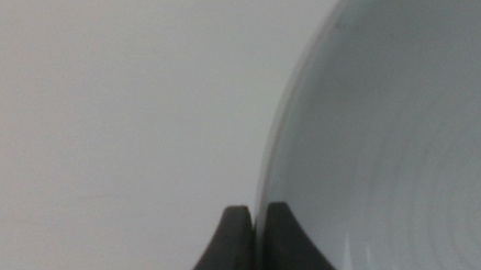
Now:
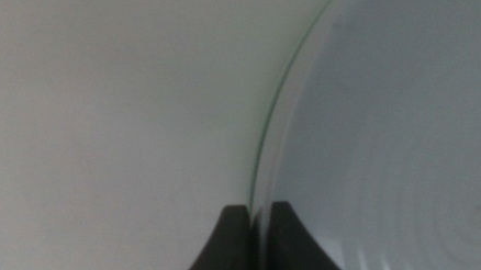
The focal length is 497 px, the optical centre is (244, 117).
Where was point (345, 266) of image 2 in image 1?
on the gripper
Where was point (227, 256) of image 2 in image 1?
on the gripper
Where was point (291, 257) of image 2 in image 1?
on the gripper
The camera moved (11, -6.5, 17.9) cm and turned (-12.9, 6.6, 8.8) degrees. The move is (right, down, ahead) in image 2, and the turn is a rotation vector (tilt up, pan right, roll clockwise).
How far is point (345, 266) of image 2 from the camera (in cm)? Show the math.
Match in image 1: it moves with the camera, so can't triangulate
Estimated depth: about 8.7 cm
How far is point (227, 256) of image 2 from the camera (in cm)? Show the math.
Match in image 1: it moves with the camera, so can't triangulate
Estimated depth: about 9.3 cm
